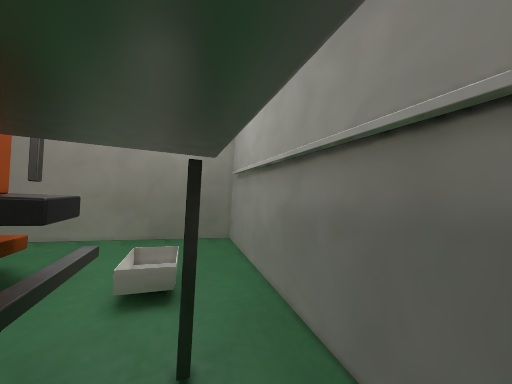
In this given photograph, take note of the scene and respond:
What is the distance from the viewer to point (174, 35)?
186 mm

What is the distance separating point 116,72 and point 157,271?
4.099 feet

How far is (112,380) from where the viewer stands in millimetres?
717

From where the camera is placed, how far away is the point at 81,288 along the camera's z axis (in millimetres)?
1332

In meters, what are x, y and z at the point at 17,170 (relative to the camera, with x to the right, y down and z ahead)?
(-2.645, -0.238, 2.199)

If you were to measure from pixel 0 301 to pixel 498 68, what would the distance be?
1.12 m

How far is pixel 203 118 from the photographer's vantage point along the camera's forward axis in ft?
1.30

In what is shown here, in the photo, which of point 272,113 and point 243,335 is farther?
point 272,113

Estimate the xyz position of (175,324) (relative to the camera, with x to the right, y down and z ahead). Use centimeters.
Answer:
(-41.9, 68.9, 103.1)

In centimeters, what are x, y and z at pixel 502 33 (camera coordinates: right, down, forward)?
(56.0, -36.0, 45.0)

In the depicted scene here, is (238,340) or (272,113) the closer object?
(238,340)

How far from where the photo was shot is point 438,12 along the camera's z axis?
0.57m

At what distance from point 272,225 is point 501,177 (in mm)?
1234

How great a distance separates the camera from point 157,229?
2674mm

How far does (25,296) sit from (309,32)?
24.73 inches

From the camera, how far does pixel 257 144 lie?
2012mm

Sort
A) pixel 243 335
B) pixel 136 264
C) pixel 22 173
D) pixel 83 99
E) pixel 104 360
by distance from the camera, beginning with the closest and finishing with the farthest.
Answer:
pixel 83 99 < pixel 104 360 < pixel 243 335 < pixel 136 264 < pixel 22 173

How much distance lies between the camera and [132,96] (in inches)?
12.49

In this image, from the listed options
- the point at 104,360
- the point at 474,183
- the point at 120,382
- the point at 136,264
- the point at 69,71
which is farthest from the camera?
the point at 136,264

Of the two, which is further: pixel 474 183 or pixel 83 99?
pixel 474 183

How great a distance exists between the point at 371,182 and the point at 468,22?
478 millimetres

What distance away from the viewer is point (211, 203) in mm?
2907

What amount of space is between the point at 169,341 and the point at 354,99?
1.36m
